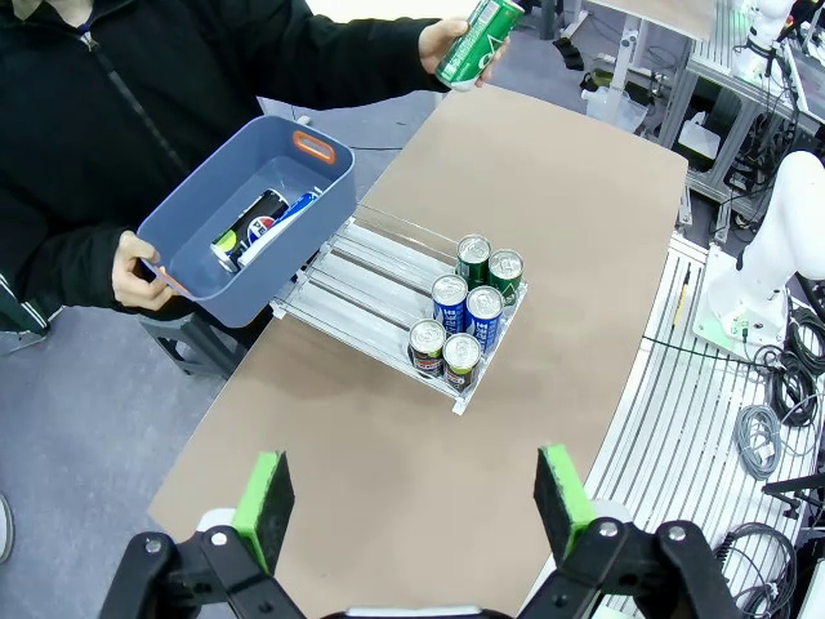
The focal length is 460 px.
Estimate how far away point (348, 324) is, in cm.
78.9
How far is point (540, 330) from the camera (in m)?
0.759
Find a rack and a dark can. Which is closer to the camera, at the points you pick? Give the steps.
Rack: pixel (362, 290), depth: about 81.7 cm
Dark can: pixel (462, 348), depth: about 62.3 cm
Comparison: 62.3 < 81.7
Answer: dark can
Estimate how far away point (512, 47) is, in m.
2.613
